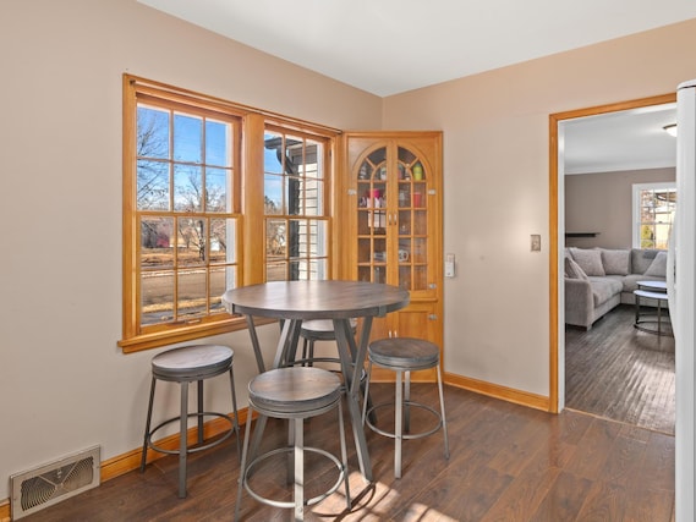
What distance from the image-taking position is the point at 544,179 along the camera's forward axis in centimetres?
312

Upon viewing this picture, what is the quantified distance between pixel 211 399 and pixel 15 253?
1.38 m

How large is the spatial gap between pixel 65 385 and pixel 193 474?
81cm

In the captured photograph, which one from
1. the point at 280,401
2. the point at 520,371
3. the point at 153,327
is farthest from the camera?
the point at 520,371

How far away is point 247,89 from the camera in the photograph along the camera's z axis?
2919mm

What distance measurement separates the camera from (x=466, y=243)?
11.7 feet

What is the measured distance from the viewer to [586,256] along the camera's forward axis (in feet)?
23.6

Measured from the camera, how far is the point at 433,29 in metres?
2.71

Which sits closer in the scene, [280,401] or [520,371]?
[280,401]

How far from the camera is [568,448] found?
8.46 feet

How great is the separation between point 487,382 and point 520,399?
0.94 feet

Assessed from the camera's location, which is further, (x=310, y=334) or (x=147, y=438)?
(x=310, y=334)

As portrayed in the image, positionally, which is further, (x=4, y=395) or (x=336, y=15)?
(x=336, y=15)

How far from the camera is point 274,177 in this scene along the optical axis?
324 cm

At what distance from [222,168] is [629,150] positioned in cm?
651

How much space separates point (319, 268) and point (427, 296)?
97cm

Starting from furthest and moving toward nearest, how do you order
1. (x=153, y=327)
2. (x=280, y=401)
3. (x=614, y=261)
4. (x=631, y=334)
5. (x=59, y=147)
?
(x=614, y=261), (x=631, y=334), (x=153, y=327), (x=59, y=147), (x=280, y=401)

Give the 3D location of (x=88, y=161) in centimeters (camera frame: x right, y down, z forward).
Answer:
(-134, -51, 220)

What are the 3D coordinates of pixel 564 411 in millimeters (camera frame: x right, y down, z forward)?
(1611, 1120, 3124)

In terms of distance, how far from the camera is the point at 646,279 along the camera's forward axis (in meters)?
6.74

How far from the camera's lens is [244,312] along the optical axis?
6.10 ft

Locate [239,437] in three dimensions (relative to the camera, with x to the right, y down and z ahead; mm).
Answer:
(-657, 1064, 2556)

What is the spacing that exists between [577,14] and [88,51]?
9.01 ft
